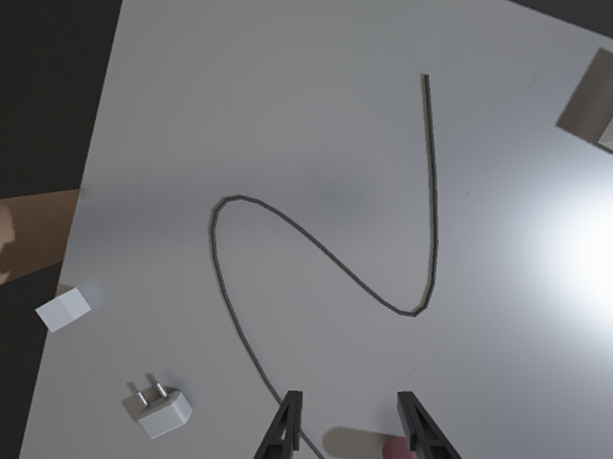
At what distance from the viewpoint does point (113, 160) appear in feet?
1.033

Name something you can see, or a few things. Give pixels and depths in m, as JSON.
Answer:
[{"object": "plug", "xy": [162, 412], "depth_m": 0.332}, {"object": "block", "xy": [63, 309], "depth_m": 0.317}]

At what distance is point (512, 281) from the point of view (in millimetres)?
310

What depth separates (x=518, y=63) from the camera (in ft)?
0.918

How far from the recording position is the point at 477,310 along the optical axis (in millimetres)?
317

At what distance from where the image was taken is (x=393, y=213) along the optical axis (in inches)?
12.08

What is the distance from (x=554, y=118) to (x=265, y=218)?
0.772 ft

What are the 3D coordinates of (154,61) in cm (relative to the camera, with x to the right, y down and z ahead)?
(-11.4, -12.7, 29.9)

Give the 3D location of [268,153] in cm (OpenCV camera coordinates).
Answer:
(-2.9, -6.0, 30.5)

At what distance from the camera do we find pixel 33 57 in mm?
998

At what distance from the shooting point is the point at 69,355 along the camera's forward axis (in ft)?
1.146

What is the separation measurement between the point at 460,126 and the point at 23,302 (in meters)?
1.259

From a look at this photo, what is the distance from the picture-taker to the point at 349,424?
0.344 m
